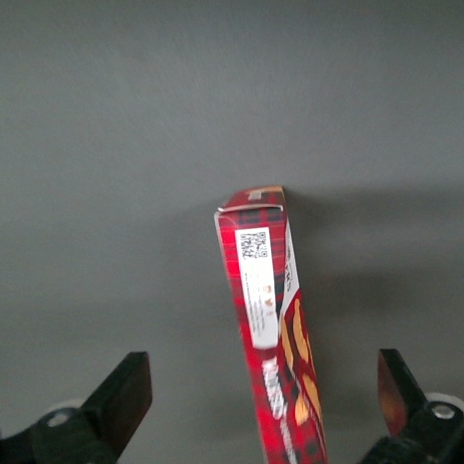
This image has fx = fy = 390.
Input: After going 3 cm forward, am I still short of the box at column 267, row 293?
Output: Yes
